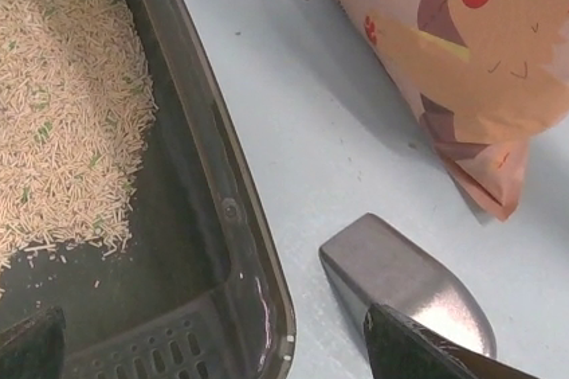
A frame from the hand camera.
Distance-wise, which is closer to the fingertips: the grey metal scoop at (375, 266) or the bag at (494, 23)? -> the grey metal scoop
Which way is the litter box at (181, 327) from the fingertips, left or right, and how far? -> left 20 mm
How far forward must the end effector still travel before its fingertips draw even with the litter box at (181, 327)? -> approx. 64 mm
